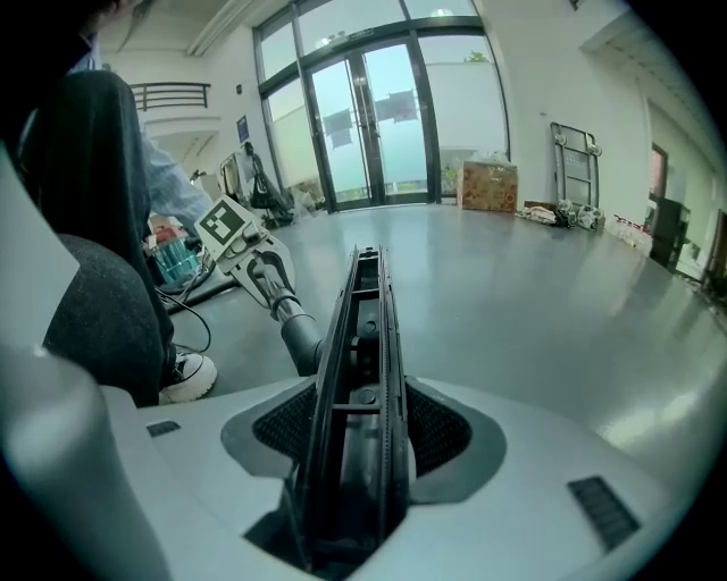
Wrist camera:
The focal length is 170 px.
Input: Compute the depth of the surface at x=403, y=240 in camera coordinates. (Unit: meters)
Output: The surface at x=403, y=240 appears at a camera distance of 0.80 m.
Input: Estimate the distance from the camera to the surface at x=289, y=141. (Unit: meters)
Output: Looking through the camera, the surface at x=289, y=141 is about 2.11 m away.
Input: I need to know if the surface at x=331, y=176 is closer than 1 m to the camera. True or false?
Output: False
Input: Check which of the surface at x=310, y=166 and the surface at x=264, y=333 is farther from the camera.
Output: Comparing the surface at x=264, y=333 and the surface at x=310, y=166, the more distant object is the surface at x=310, y=166.
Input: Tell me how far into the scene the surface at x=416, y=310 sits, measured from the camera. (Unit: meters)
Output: Looking through the camera, the surface at x=416, y=310 is about 0.36 m away.
